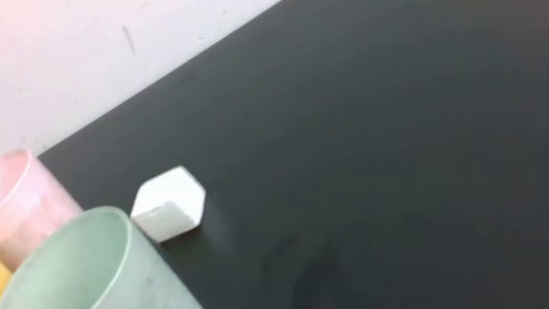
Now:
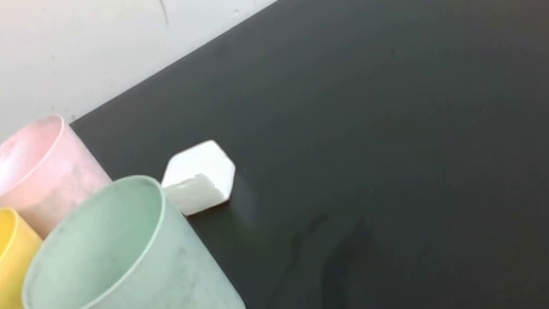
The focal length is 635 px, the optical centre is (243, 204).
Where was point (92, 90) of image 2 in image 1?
[61, 119]
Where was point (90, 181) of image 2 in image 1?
[59, 213]
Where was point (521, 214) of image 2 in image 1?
[477, 229]
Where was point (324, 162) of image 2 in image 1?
[289, 185]
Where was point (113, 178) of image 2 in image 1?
[84, 208]
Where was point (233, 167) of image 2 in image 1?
[203, 192]
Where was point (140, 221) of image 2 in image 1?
[109, 252]
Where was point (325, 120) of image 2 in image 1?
[289, 143]
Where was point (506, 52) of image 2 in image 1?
[459, 71]
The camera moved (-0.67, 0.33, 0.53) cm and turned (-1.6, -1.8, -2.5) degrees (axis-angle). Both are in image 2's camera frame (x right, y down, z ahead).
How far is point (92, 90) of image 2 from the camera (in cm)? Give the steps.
Same point in image 1: (61, 119)
Lens distortion: small
With the camera's turn undone = (61, 119) rotated by (1.6, 1.8, 2.5) degrees = (86, 94)
Shift in x = 86 − 92 = -6 px, too small to triangulate
Depth ≈ 61.1 cm
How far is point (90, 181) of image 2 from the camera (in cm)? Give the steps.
Same point in image 1: (59, 213)
Lens distortion: small
With the camera's turn undone = (59, 213) rotated by (1.6, 1.8, 2.5) degrees = (81, 188)
Shift in x = 81 − 90 = -9 px, too small to triangulate
Depth ≈ 40.5 cm
